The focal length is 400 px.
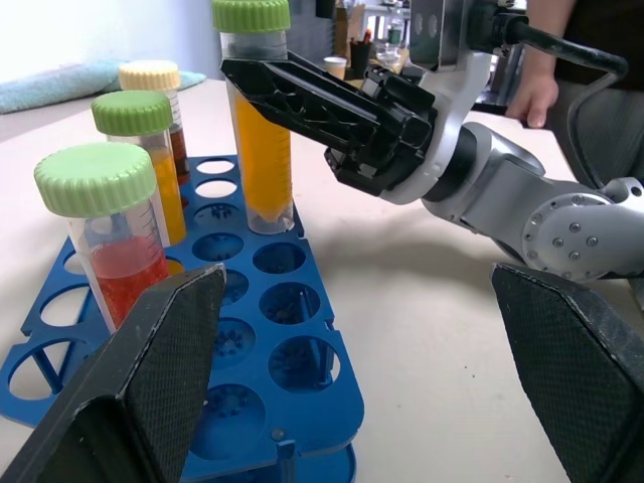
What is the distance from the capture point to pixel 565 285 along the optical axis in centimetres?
7.7

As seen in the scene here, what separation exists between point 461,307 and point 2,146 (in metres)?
0.511

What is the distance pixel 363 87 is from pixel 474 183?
0.084 meters

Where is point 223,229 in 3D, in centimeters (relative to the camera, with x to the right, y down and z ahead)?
(-5.8, -0.8, 23.5)

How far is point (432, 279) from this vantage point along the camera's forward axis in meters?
0.263

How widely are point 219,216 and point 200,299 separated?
0.170 metres

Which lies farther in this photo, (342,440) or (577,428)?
(342,440)

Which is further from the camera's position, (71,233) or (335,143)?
(335,143)

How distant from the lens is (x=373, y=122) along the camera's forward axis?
18.2cm

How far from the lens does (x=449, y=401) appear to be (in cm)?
19.1

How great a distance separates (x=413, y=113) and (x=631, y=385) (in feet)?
0.536

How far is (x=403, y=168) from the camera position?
0.207 metres

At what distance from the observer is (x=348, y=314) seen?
235 millimetres

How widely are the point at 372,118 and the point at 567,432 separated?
147mm

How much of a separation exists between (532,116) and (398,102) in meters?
0.571

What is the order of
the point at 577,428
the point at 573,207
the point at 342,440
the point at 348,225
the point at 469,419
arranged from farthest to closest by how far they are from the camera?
the point at 348,225 > the point at 573,207 > the point at 469,419 > the point at 342,440 > the point at 577,428

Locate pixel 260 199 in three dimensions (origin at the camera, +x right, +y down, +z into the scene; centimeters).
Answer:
(-3.4, -2.4, 22.0)

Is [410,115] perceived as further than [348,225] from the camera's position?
No

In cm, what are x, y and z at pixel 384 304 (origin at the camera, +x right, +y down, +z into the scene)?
(3.9, 3.7, 24.3)

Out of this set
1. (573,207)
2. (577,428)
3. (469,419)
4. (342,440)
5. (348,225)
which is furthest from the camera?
(348,225)

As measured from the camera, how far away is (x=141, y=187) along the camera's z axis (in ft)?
0.438

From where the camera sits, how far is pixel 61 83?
573mm

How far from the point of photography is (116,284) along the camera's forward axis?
14.6cm
